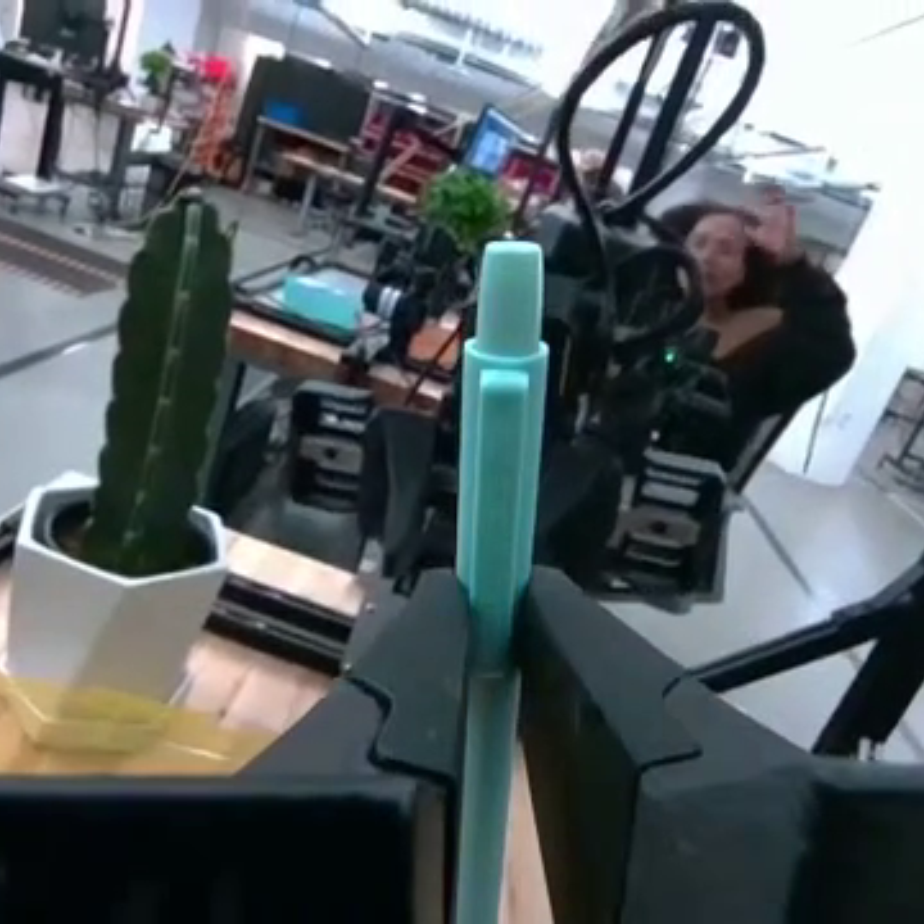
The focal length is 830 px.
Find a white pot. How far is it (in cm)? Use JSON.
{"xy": [103, 630], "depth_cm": 50.5}
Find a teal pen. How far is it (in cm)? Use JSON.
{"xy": [504, 355], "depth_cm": 9.3}
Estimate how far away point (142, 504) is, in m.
0.525
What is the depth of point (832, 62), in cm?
470.6
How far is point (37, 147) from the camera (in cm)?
530.6
